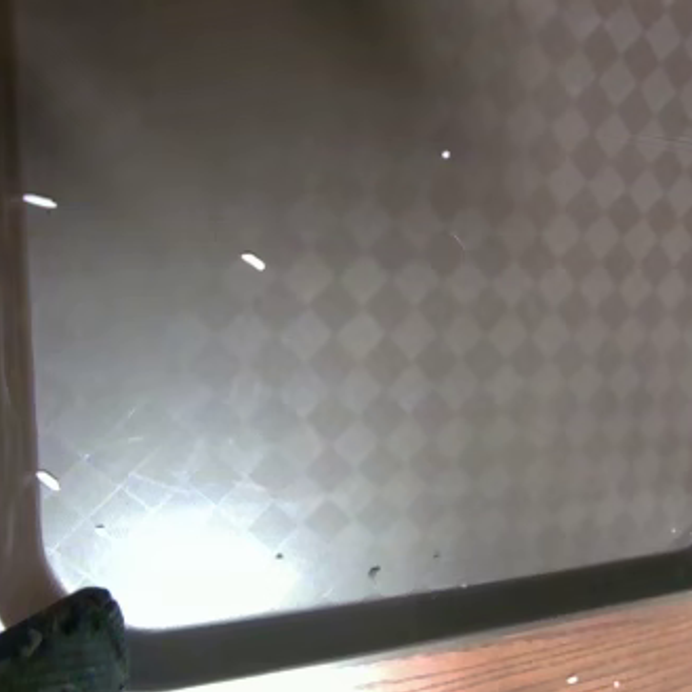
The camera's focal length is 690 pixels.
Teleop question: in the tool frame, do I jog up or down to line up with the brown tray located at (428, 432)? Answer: Move the gripper down.
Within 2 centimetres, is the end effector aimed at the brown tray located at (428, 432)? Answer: No
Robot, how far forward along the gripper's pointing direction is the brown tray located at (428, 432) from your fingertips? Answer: 13.0 centimetres or so.
